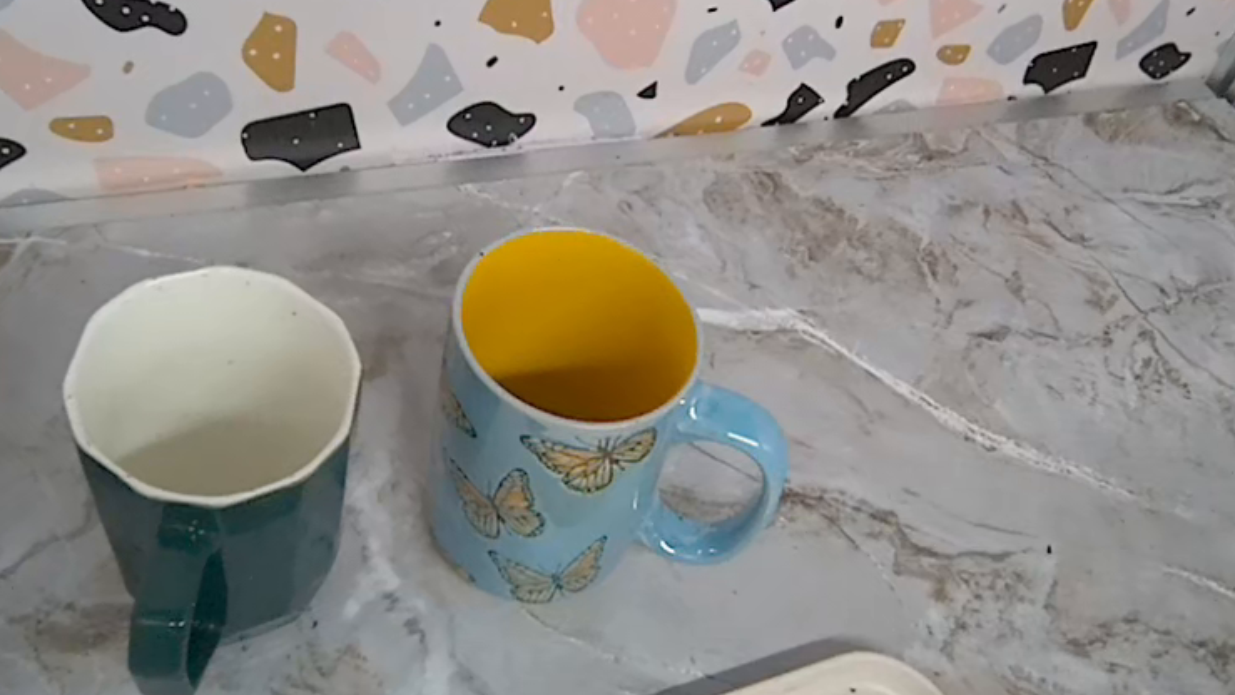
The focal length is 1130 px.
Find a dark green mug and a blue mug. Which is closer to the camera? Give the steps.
Dark green mug: at (213, 386), depth: about 38.7 cm
Blue mug: at (569, 358), depth: about 42.7 cm
Compare the depths: 38.7 < 42.7
Closer: dark green mug
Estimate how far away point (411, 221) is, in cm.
55.0
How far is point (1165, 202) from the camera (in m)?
0.691
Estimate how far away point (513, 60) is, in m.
0.584
